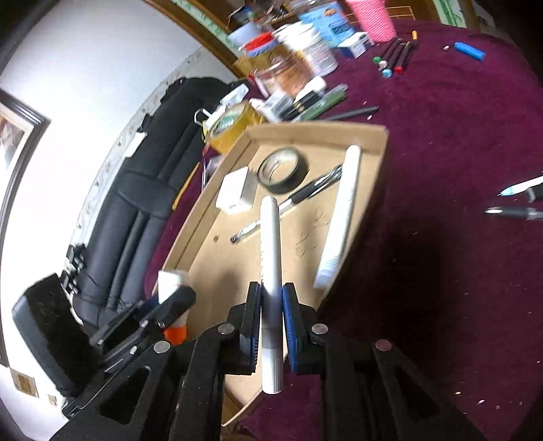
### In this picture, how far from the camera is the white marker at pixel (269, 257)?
about 123mm

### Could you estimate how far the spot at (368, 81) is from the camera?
about 238mm

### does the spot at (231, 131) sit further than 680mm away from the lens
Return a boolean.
false

